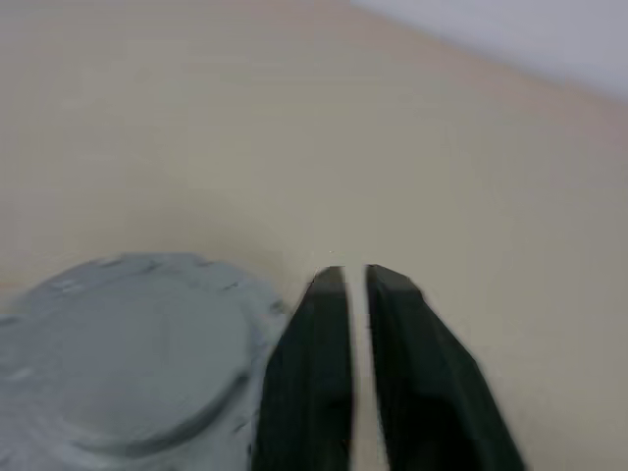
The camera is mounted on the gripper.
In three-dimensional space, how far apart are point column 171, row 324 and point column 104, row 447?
2.8 cm
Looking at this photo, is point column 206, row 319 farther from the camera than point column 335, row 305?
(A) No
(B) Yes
(B) Yes
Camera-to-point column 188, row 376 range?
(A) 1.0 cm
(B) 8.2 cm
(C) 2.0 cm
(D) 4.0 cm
(B) 8.2 cm
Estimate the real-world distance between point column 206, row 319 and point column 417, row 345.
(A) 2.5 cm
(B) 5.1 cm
(B) 5.1 cm
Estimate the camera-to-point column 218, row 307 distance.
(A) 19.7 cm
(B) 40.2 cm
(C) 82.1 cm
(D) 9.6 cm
(D) 9.6 cm
